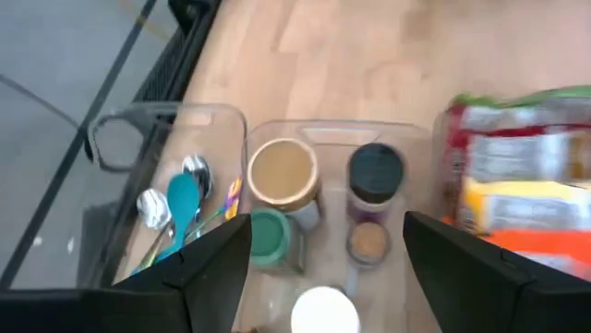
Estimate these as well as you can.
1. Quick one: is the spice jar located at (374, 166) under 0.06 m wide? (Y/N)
Y.
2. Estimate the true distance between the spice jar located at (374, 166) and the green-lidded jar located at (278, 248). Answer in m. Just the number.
0.095
